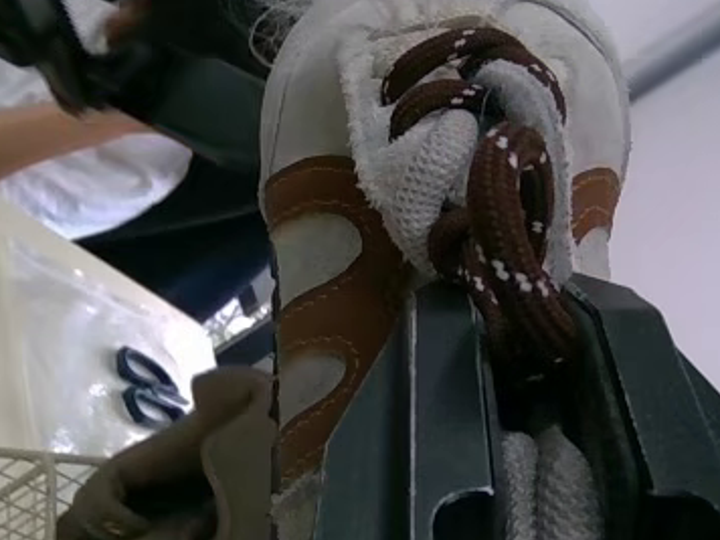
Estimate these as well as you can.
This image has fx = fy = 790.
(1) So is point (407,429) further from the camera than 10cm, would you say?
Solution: No.
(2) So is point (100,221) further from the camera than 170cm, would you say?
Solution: No.
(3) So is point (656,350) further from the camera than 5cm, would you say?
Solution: Yes.
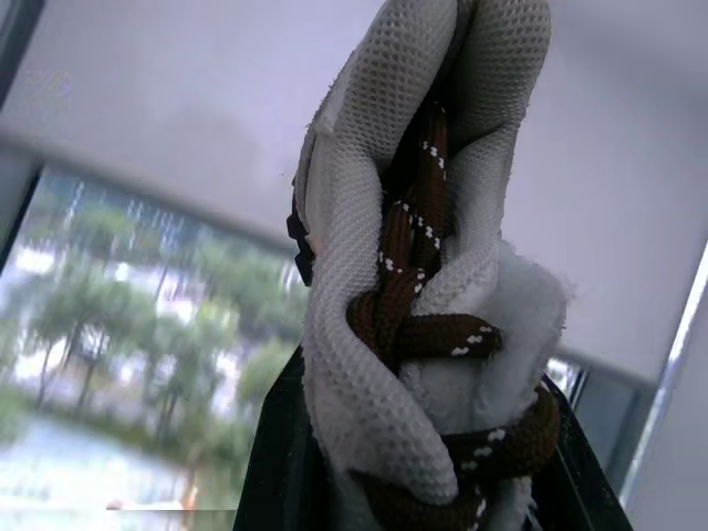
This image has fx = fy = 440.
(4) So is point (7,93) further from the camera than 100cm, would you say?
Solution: No.
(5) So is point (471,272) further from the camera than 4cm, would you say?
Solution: Yes.
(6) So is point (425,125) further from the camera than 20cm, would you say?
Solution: No.
